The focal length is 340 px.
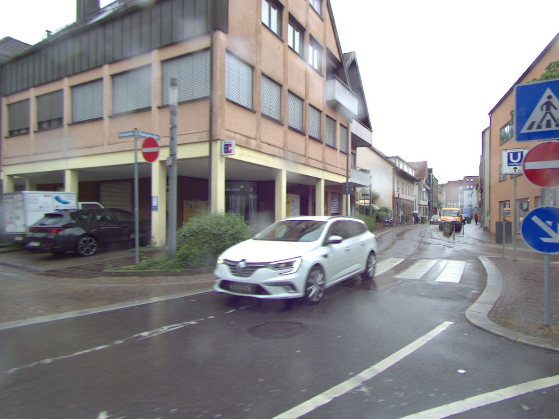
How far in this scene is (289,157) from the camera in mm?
14861

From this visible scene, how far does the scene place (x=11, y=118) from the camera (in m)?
17.9

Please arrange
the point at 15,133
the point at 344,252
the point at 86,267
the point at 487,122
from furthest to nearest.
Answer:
the point at 15,133 > the point at 86,267 > the point at 344,252 > the point at 487,122

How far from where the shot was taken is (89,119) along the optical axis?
46.9 feet

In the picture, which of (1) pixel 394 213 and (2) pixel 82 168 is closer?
(2) pixel 82 168

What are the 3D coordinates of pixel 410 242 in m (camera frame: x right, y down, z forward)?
(7.10, 1.69, 18.16)

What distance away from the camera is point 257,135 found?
12781 mm

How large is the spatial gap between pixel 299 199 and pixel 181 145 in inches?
475

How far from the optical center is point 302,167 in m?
16.0

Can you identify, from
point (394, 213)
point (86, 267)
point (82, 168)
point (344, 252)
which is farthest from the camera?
point (394, 213)

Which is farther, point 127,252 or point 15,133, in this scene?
point 15,133

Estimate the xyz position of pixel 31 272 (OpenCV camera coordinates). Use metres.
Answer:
(-5.95, 1.47, 8.65)

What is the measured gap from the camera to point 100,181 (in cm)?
2083

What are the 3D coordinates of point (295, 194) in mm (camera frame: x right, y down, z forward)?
(990, -909, 21251)

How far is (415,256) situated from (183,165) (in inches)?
376

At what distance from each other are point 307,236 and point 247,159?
6.97m

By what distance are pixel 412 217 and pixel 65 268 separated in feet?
173

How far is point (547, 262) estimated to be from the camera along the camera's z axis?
10028 millimetres

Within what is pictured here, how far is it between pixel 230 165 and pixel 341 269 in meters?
8.64

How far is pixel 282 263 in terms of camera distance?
18.5 feet

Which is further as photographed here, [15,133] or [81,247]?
[15,133]

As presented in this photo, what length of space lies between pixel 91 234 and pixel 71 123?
6016mm

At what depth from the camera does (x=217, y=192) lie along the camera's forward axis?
1104 cm
